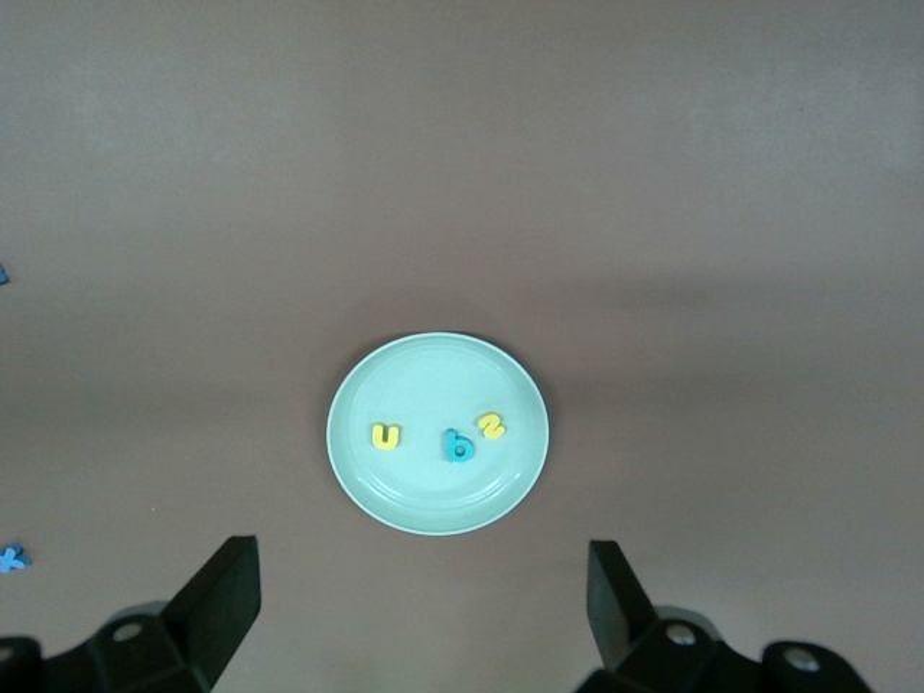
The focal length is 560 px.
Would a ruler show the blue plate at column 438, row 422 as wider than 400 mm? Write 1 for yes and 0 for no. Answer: 0
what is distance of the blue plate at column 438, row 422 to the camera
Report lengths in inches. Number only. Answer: 20.3
